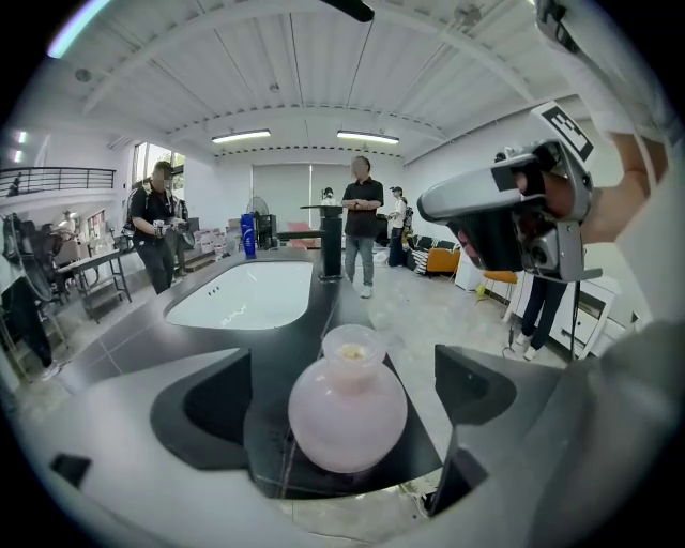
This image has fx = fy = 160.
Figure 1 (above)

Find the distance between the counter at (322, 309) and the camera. Measured from the camera, the counter at (322, 309) is 0.27 m away.
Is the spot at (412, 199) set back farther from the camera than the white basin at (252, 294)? yes
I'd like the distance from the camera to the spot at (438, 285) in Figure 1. The camera's distance to the spot at (438, 285) in Figure 1 comes out to 2.44 m.
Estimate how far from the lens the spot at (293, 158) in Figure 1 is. By my estimate, the spot at (293, 158) in Figure 1 is 3.68 m from the camera.
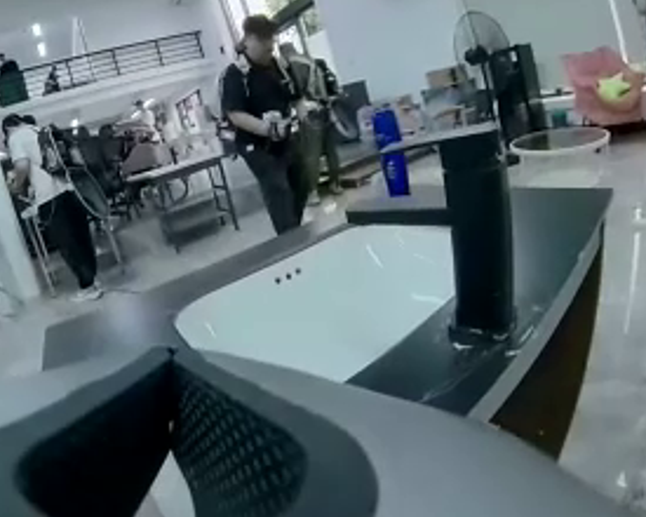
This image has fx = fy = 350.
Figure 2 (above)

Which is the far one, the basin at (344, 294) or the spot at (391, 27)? Between the basin at (344, 294) and the spot at (391, 27), the greater distance from the camera belongs to the spot at (391, 27).
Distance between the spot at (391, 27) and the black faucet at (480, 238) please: The direct distance between the spot at (391, 27) and the black faucet at (480, 238) works out to 5.19 m.
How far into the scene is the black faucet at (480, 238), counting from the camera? The black faucet at (480, 238) sits 0.31 m from the camera.
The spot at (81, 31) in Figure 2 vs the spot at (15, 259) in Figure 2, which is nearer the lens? Of the spot at (15, 259) in Figure 2 and the spot at (81, 31) in Figure 2, the one nearer the lens is the spot at (15, 259) in Figure 2.
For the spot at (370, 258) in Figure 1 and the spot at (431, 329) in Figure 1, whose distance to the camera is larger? Given the spot at (370, 258) in Figure 1 and the spot at (431, 329) in Figure 1, the farther one from the lens is the spot at (370, 258) in Figure 1.
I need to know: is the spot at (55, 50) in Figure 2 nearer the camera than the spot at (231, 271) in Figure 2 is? no
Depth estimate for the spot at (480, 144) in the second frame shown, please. The camera's distance to the spot at (480, 144) in the second frame shown comes out to 0.28 m.
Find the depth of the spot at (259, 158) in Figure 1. From where the picture was taken, the spot at (259, 158) in Figure 1 is about 3.51 m away.
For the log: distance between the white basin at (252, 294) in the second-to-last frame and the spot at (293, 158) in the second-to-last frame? The direct distance between the white basin at (252, 294) in the second-to-last frame and the spot at (293, 158) in the second-to-last frame works out to 4.59 m.
